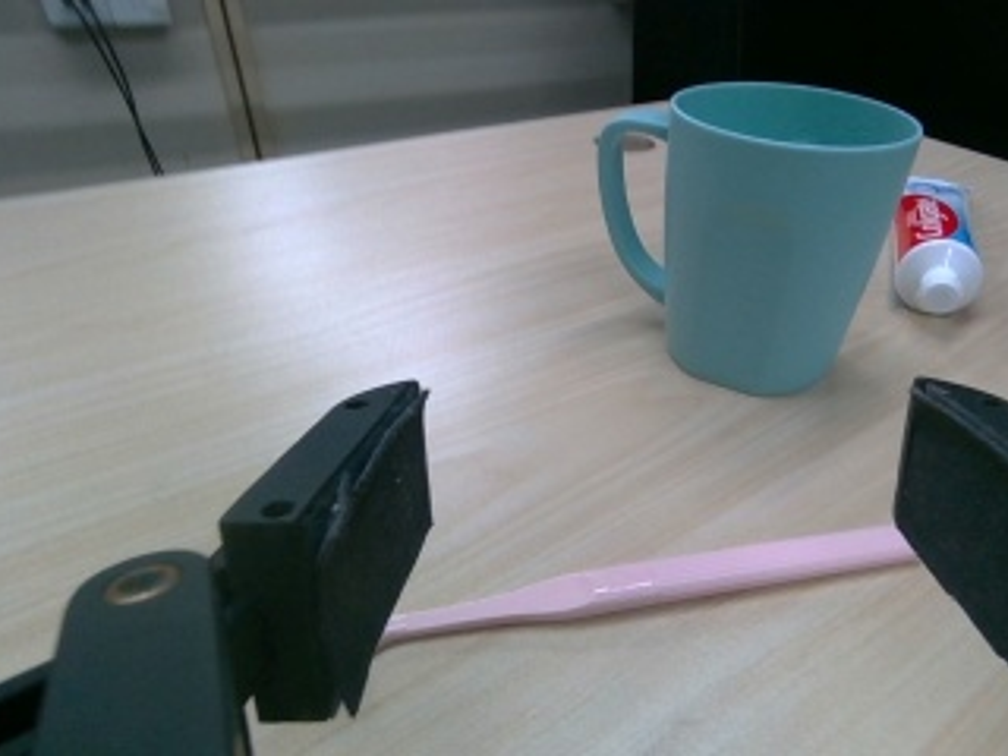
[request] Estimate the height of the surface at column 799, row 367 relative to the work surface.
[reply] It's 1.5 cm up.
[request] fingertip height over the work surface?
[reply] The tips are 8.9 cm up.
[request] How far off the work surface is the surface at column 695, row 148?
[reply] Its height is 9.3 cm.
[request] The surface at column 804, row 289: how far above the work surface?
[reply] It's 5.1 cm up.
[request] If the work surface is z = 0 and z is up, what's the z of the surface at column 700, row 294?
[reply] Its height is 4.0 cm.
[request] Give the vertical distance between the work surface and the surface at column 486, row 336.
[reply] Its height is 0.0 cm.
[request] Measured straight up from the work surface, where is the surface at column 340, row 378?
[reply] It's 0.0 cm up.
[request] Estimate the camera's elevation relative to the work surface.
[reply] It's 16.1 cm up.
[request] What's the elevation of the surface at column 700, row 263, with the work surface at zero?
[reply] Its height is 5.3 cm.
